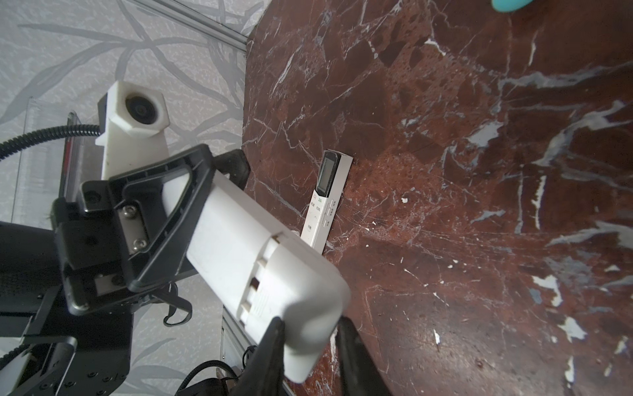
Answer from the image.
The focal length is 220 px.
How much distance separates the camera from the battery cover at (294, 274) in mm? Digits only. 93
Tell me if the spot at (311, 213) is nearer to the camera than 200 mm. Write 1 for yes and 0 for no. 0
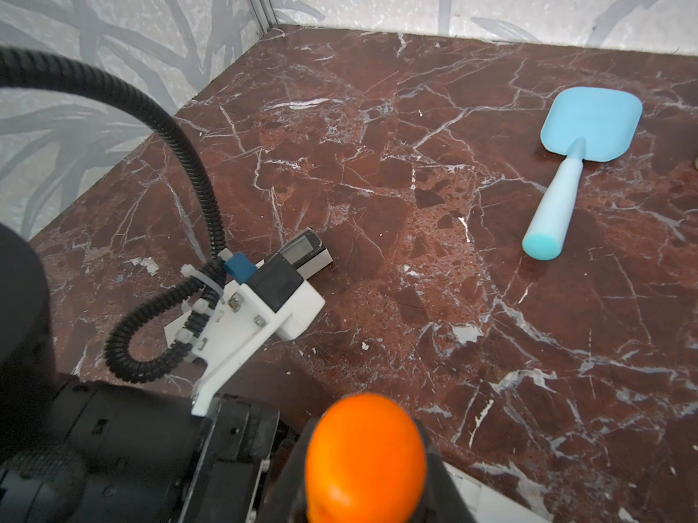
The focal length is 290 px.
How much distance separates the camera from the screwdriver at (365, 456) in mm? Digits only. 61
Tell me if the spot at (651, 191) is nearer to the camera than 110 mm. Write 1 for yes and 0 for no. 0
